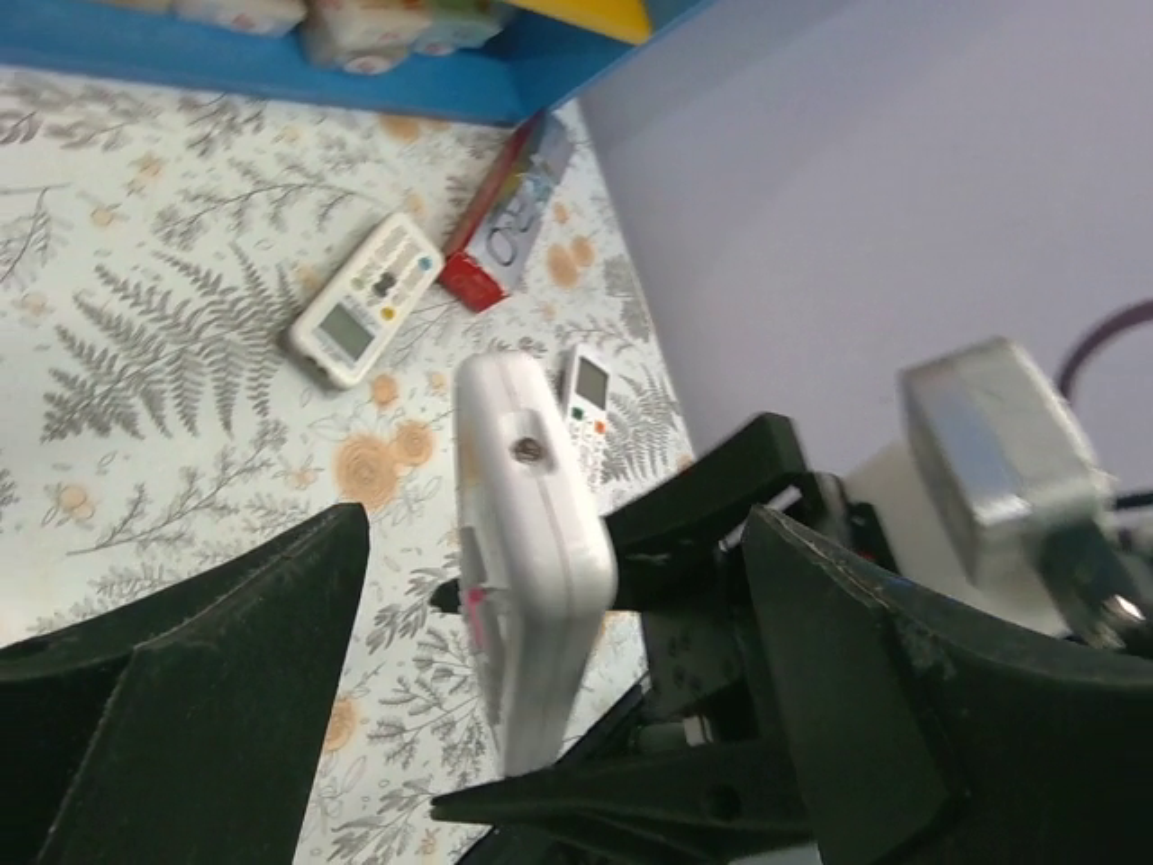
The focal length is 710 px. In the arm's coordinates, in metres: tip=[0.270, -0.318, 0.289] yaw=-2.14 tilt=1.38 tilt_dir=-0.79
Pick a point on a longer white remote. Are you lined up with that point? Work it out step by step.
Longer white remote: pixel (366, 325)
Spot straight below the gripper: (104, 631)
Error right in the image: about 0.088 m
Error up in the image: about 0.186 m
Image right, in the arm's axes = (cos(yaw), sin(yaw)) = (cos(-2.14), sin(-2.14)) = (-0.539, -0.842)
Image up, in the arm's axes = (-sin(yaw), cos(yaw)) = (0.842, -0.539)
Move = error right * image right + error up * image up = 0.088 * (-0.539, -0.842) + 0.186 * (0.842, -0.539) = (0.109, -0.174) m
New position = tip + move = (0.270, -0.318) + (0.109, -0.174) = (0.379, -0.492) m
Distance to move = sqrt(0.109^2 + (-0.174)^2) = 0.205 m
Lined up (within 0.02 m)? 0.205 >= 0.02, so no
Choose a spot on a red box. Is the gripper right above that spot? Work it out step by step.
Red box: pixel (512, 213)
Spot straight below the gripper: (104, 631)
Error right in the image: about 0.173 m
Error up in the image: about 0.309 m
Image right, in the arm's axes = (cos(yaw), sin(yaw)) = (cos(-2.14), sin(-2.14)) = (-0.539, -0.842)
Image up, in the arm's axes = (-sin(yaw), cos(yaw)) = (0.842, -0.539)
Move = error right * image right + error up * image up = 0.173 * (-0.539, -0.842) + 0.309 * (0.842, -0.539) = (0.167, -0.312) m
New position = tip + move = (0.270, -0.318) + (0.167, -0.312) = (0.437, -0.630) m
Distance to move = sqrt(0.167^2 + (-0.312)^2) = 0.354 m
Lined up (within 0.02 m)? 0.354 >= 0.02, so no
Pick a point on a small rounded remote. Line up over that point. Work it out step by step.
Small rounded remote: pixel (586, 390)
Spot straight below the gripper: (104, 631)
Error right in the image: about 0.291 m
Error up in the image: about 0.221 m
Image right, in the arm's axes = (cos(yaw), sin(yaw)) = (cos(-2.14), sin(-2.14)) = (-0.539, -0.842)
Image up, in the arm's axes = (-sin(yaw), cos(yaw)) = (0.842, -0.539)
Move = error right * image right + error up * image up = 0.291 * (-0.539, -0.842) + 0.221 * (0.842, -0.539) = (0.029, -0.364) m
New position = tip + move = (0.270, -0.318) + (0.029, -0.364) = (0.299, -0.682) m
Distance to move = sqrt(0.029^2 + (-0.364)^2) = 0.365 m
Lined up already (within 0.02 m)? 0.365 >= 0.02, so no
